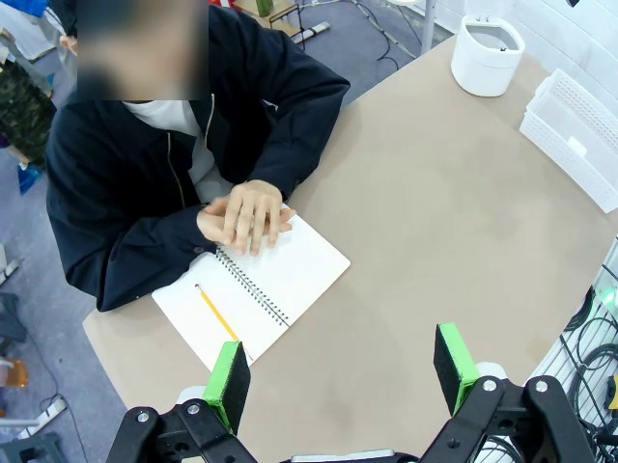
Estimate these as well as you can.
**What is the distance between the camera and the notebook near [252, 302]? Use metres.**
0.549 metres

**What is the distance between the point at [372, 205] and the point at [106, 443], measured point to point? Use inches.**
62.5 inches

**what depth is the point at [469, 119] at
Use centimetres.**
63.6 centimetres

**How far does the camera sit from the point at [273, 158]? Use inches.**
22.7 inches

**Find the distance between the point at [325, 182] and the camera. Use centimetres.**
61.4 centimetres

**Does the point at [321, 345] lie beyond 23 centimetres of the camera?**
Yes

